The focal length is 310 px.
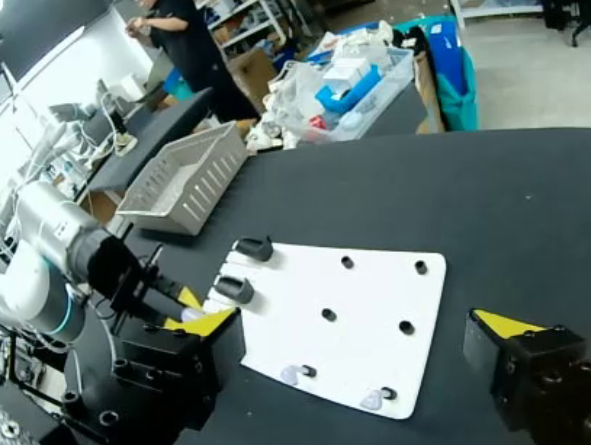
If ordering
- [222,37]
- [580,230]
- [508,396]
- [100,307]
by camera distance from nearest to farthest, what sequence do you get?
[508,396] → [580,230] → [100,307] → [222,37]

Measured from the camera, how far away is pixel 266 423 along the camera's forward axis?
26.6cm

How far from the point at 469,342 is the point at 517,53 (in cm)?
246.3

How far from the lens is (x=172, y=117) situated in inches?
60.27

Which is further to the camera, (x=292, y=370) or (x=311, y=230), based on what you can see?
(x=311, y=230)

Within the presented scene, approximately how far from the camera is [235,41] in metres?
3.606

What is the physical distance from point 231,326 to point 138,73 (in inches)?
207.71

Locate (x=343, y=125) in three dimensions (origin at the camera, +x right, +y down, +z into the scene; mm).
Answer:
(112, -234, 708)

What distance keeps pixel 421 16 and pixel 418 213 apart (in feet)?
11.551

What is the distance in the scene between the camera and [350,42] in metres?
0.971

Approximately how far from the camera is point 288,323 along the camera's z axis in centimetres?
32.0

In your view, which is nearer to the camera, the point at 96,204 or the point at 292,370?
the point at 292,370

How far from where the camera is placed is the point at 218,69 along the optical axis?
1.782 m

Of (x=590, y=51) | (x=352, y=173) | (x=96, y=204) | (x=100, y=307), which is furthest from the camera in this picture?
(x=96, y=204)

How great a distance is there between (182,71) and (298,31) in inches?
79.43

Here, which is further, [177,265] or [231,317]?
[177,265]

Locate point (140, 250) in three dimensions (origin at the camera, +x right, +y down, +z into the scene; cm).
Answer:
(-37.4, 7.1, 66.5)

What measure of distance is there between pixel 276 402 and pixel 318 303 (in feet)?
0.383

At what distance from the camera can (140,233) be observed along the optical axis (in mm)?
732

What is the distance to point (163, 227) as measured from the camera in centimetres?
60.0

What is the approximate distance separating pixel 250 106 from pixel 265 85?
977 mm

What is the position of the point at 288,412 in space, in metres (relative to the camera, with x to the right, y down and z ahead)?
(-0.016, 0.188, 0.264)

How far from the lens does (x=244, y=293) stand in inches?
13.71
